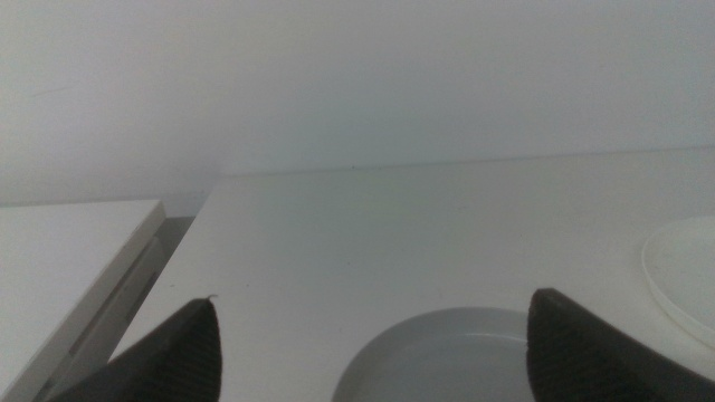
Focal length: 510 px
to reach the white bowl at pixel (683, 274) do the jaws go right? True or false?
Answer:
True
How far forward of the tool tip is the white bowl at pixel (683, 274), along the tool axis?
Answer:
0.258 m
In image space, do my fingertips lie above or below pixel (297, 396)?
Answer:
Above
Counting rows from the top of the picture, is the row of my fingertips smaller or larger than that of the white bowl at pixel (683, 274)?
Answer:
Larger
